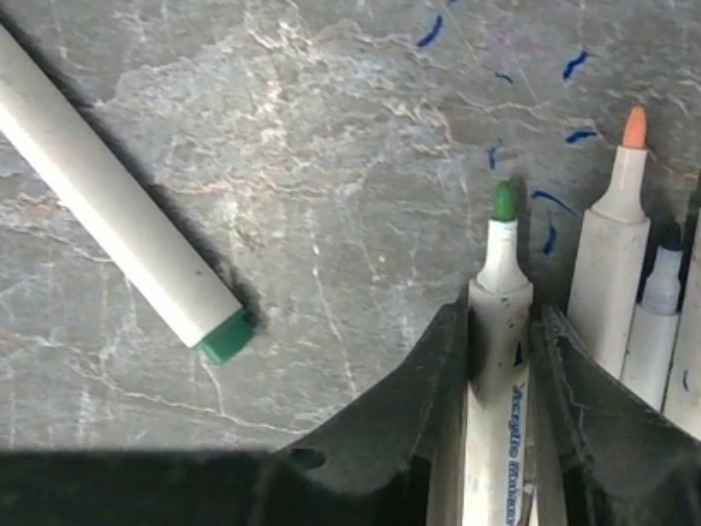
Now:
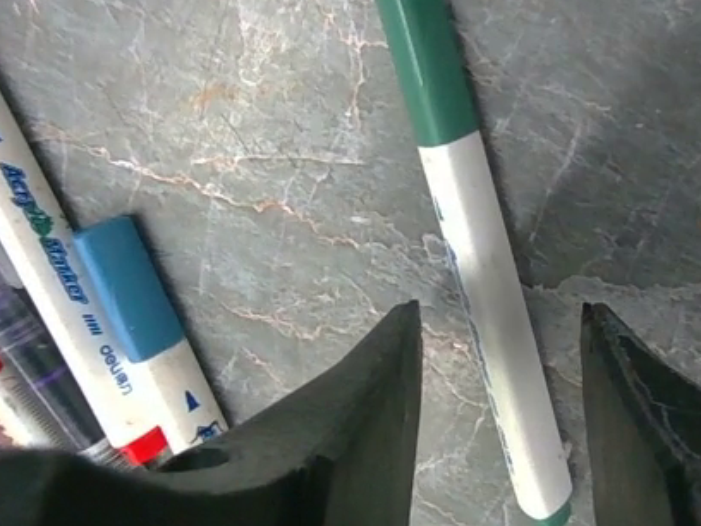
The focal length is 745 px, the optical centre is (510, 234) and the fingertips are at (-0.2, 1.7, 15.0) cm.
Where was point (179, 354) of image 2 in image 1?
out of view
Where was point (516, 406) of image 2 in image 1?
[126, 244]
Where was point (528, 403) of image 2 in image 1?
[139, 234]
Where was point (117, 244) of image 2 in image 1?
out of view
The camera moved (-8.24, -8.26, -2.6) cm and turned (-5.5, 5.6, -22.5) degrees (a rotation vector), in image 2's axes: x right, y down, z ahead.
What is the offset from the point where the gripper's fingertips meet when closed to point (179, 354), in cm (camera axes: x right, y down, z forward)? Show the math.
Same point in image 1: out of view, so can't triangulate
Estimated depth ≈ 16.5 cm
Right of the camera = (x − centre x) × depth / focal length = (179 − 510) × 16.5 / 745 = -7.3 cm
Down from the camera = (y − centre y) × depth / focal length = (354 − 234) × 16.5 / 745 = 2.7 cm
From the fingertips = (right, down, depth) − fingertips = (-7.3, 2.7, 16.5) − (-0.2, 1.7, 15.0) = (-7.1, 1.0, 1.5) cm
If I closed now, would that point be between the fingertips? no
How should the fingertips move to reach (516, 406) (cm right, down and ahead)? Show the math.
Same point in image 1: (126, 244)
Lens distortion: small
Without the rotation = (126, 244) rotated by (5.5, -5.6, 22.5) degrees = (67, -1)
Disparity in x = 67 − 516 = -449 px
Pixels from centre = 67 − 510 = -443 px
Depth = (focal length × move right − pixels from centre × move ahead) / disparity = (745 × (-8.24) − (-443) × (-2.6)) / (-449) = (-6138.8 − 1151.8) / (-449) = -7290.6 / (-449) = 16.2 cm
Right of the camera = (x − centre x) × depth / focal length = (516 − 510) × 16.2 / 745 = 0.1 cm
Down from the camera = (y − centre y) × depth / focal length = (406 − 234) × 16.2 / 745 = 3.7 cm
From the fingertips = (right, down, depth) − fingertips = (0.1, 3.7, 16.2) − (-0.2, 1.7, 15.0) = (0.3, 2.0, 1.2) cm
If I closed now, would that point be between the fingertips? no
